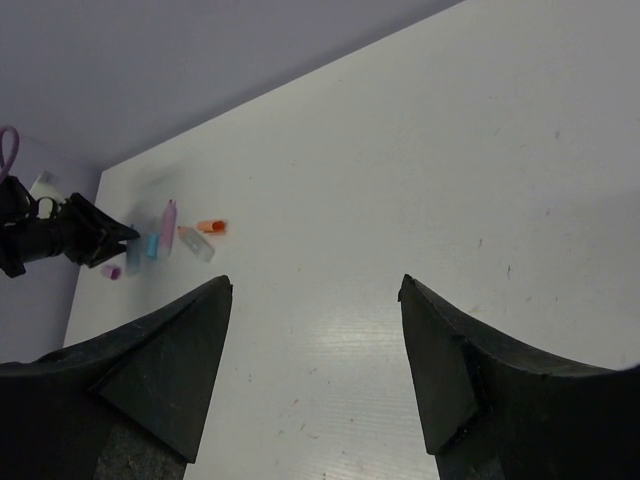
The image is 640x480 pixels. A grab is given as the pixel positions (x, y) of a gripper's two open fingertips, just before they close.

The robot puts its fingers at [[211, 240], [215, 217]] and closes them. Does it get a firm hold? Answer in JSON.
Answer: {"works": true}

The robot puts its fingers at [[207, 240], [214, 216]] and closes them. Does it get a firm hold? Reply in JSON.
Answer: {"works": true}

